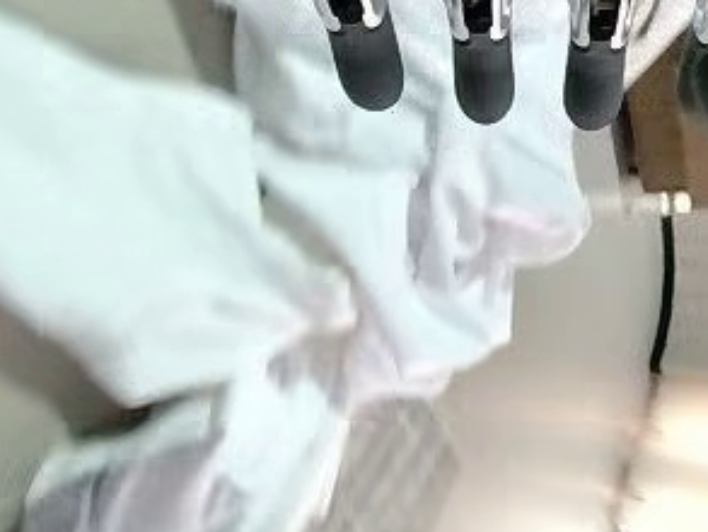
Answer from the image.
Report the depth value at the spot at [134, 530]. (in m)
Roughly 0.304 m.

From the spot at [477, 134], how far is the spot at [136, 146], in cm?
Roughly 13.5 cm.

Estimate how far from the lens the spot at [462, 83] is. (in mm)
Roughly 158 mm.

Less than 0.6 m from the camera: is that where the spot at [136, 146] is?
Yes.

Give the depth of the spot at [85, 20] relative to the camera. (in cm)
Roughly 28.0 cm.

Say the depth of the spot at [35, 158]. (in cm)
Roughly 25.4 cm.

